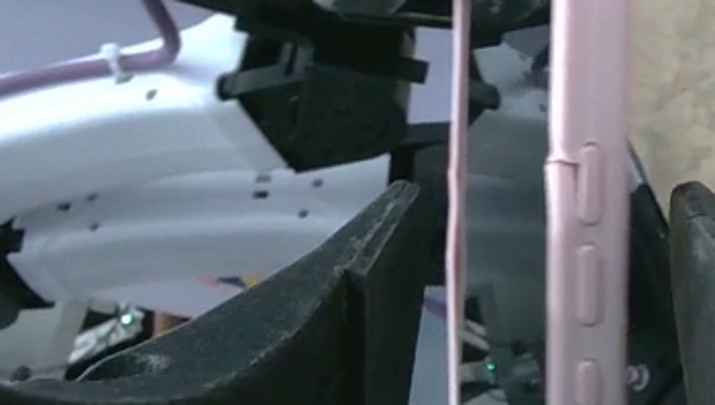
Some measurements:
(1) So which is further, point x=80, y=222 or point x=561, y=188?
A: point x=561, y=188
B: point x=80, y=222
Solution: B
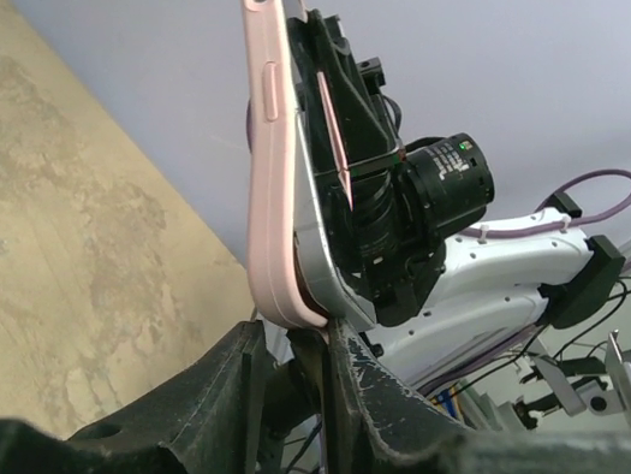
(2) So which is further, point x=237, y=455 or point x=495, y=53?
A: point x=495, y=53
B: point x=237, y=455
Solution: A
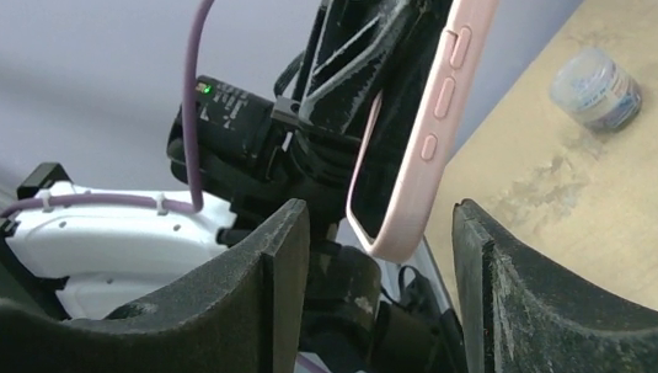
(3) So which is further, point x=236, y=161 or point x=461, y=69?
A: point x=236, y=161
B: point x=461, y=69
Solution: A
